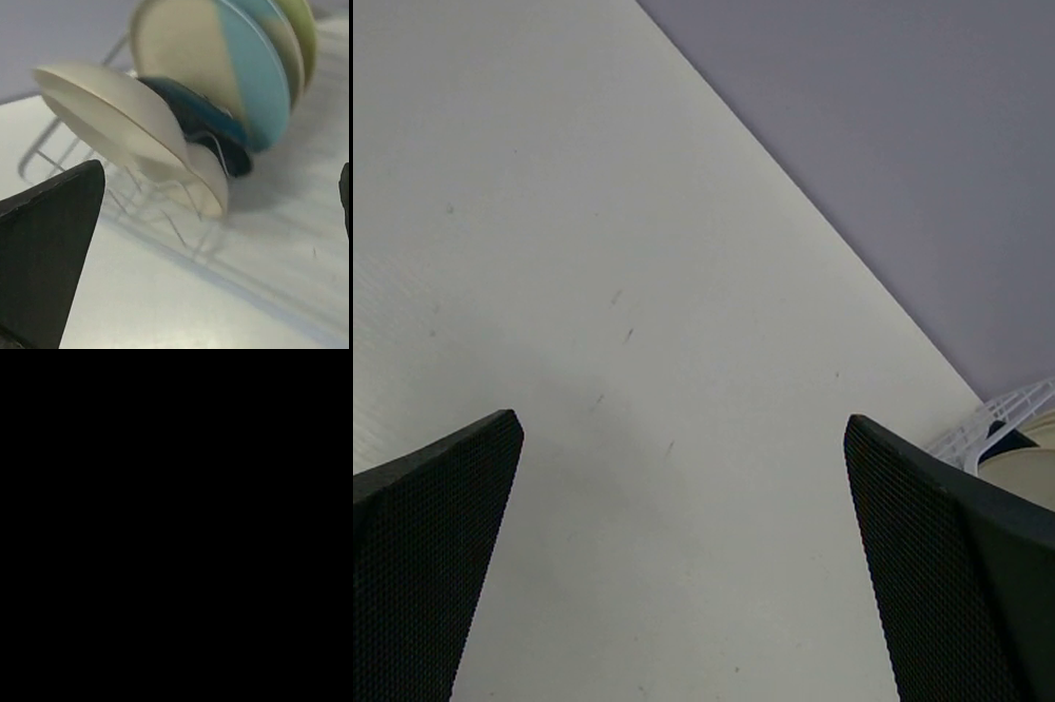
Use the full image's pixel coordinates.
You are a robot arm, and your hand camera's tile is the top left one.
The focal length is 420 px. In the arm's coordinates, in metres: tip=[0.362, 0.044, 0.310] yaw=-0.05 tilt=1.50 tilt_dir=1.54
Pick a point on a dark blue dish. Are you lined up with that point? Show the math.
Dark blue dish: pixel (195, 115)
Where the gripper would land if lowered straight down: (325, 321)
Error right in the image ≈ -0.095 m
Error up in the image ≈ 0.174 m
Image right, in the arm's axes = (cos(yaw), sin(yaw)) = (cos(-0.05), sin(-0.05)) = (0.999, -0.050)
Image up, in the arm's axes = (-sin(yaw), cos(yaw)) = (0.050, 0.999)
Move = error right × image right + error up × image up = -0.095 × (0.999, -0.050) + 0.174 × (0.050, 0.999) = (-0.086, 0.179) m
Goal = tip + move = (0.362, 0.044) + (-0.086, 0.179) = (0.276, 0.223) m
Length of the move = √((-0.086)² + 0.179²) = 0.199 m
Lined up (within 0.02 m)? 0.199 ≥ 0.02, so no
